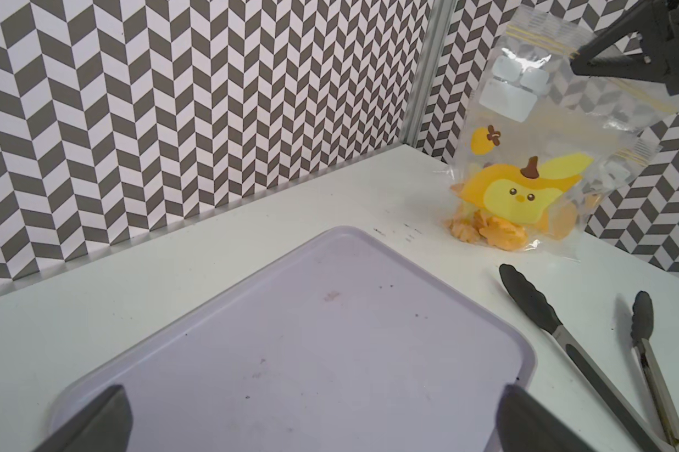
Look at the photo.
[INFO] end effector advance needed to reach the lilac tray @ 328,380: 164 mm
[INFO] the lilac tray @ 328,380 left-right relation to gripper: right
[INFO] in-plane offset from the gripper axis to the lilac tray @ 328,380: right by 34 mm; down by 217 mm
